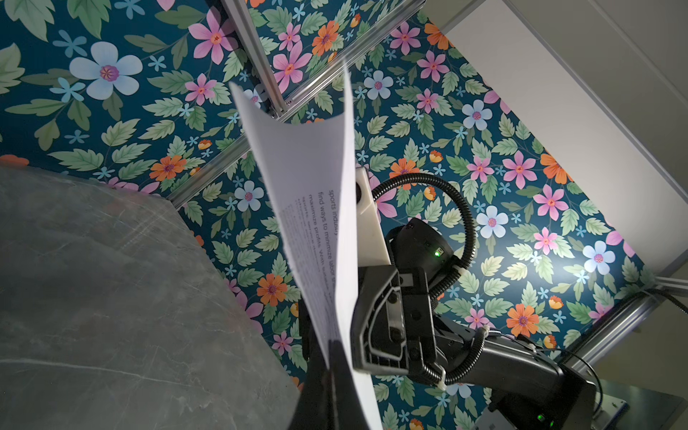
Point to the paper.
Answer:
(316, 223)

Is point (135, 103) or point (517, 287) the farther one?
point (517, 287)

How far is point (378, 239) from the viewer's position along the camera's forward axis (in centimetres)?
17.8

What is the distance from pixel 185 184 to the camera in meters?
0.68

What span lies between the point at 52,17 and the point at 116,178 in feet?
0.99

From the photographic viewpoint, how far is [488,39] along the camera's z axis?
0.86 m

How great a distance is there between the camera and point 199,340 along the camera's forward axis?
1.437ft

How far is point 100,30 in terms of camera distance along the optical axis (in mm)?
319

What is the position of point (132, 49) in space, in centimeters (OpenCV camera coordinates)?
(-30.0, -23.5, 36.0)

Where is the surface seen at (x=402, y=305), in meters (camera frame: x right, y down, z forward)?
(0.049, 0.059, 0.170)

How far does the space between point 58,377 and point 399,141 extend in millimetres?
784

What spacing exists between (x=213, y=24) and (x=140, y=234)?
39.0cm

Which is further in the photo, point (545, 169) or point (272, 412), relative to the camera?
point (545, 169)

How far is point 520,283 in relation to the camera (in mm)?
696

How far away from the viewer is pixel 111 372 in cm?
28.6

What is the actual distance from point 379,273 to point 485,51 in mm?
1036

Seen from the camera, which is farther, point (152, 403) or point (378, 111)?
point (378, 111)

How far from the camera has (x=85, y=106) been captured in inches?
14.67
